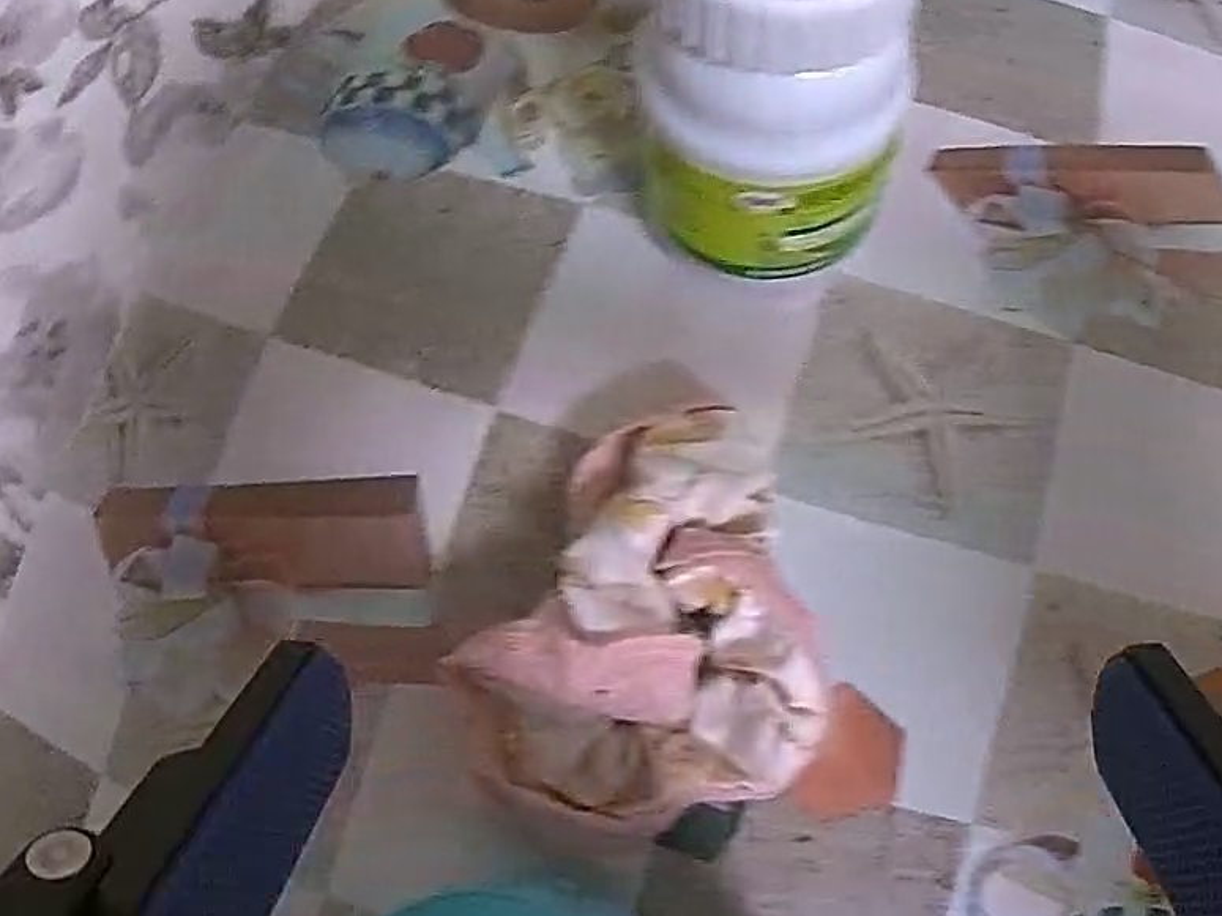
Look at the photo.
the white bottle observed depth	16.0 cm
the pink fluffy cloth seen at column 661, row 686 measured width	7.1 cm
